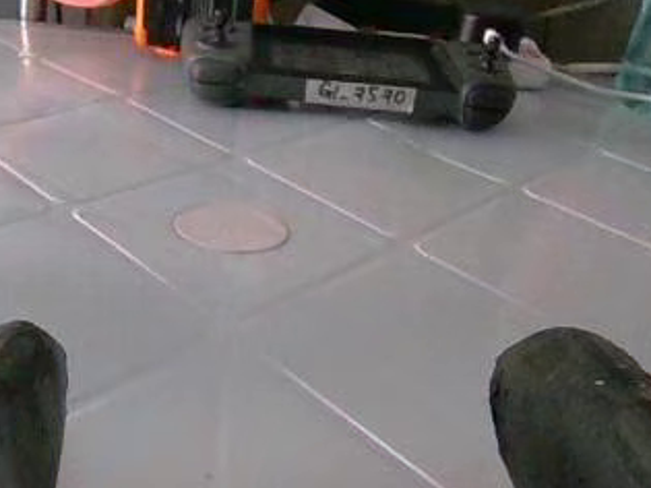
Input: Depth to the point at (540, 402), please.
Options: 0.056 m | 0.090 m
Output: 0.090 m
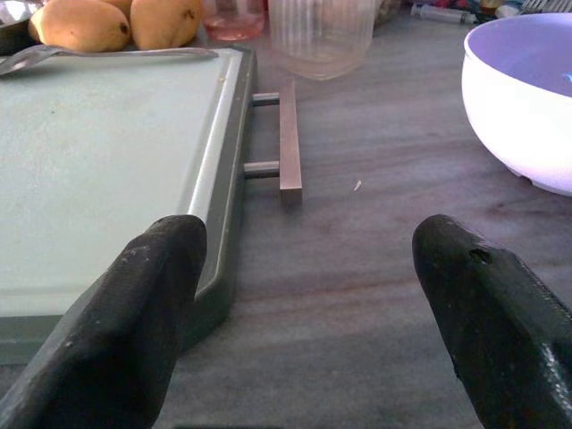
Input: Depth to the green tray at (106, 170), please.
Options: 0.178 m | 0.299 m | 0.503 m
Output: 0.178 m
